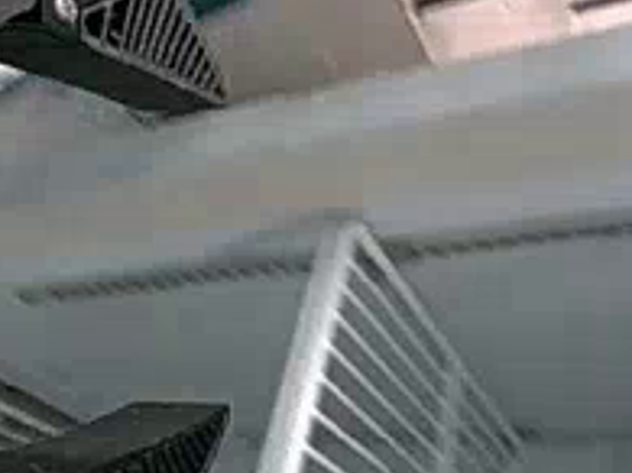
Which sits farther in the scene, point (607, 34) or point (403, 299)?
point (403, 299)

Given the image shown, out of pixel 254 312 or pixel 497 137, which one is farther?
pixel 254 312

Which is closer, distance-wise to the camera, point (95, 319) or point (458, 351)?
point (458, 351)

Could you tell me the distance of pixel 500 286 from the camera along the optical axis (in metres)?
0.407

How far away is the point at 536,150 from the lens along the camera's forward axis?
1.041ft

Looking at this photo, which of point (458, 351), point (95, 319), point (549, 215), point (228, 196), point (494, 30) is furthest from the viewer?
point (494, 30)

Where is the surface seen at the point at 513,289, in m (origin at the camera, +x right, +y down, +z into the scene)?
(0.117, 0.032, 0.406)

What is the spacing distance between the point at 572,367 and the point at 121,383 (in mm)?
396

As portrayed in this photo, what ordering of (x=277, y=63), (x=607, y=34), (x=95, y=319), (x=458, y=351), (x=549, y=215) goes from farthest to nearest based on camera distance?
1. (x=277, y=63)
2. (x=95, y=319)
3. (x=458, y=351)
4. (x=549, y=215)
5. (x=607, y=34)

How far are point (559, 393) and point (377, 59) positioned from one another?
830 millimetres

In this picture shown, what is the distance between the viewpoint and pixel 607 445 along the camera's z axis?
56.1 centimetres

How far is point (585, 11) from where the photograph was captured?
278.5 cm

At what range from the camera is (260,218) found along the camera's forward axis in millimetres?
410

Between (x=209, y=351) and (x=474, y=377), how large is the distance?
0.205 m

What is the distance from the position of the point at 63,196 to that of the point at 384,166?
0.201 m

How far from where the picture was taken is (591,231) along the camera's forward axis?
1.141ft

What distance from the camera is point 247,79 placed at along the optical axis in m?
1.333

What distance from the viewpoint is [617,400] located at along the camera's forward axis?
498mm

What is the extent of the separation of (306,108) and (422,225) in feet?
0.285

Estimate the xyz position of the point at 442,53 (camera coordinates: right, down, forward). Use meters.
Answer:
(0.226, -0.327, 1.244)

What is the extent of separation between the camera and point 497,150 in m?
0.324

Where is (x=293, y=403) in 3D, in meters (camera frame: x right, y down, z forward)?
(-0.009, 0.073, 0.314)

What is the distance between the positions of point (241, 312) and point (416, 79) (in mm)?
222
